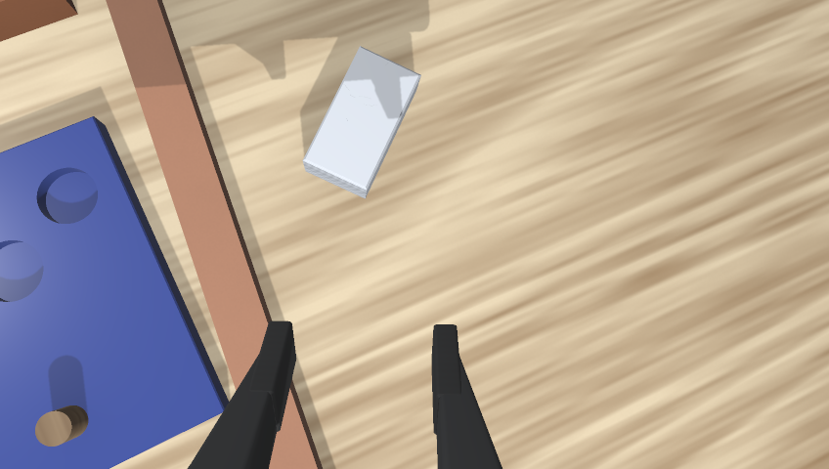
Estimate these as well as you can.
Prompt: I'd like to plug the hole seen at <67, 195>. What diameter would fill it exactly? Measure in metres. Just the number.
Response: 0.02

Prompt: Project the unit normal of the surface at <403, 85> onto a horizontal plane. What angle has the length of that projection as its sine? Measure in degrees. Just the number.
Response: 0

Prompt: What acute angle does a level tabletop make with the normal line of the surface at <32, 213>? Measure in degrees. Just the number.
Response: 90

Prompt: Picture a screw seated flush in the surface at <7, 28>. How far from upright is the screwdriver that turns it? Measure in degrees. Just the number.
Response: 90

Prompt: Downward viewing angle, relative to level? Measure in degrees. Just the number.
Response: 80

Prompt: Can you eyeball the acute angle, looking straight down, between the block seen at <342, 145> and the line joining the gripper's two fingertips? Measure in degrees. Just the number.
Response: 67

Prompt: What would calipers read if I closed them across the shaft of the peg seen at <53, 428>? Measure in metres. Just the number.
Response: 0.01

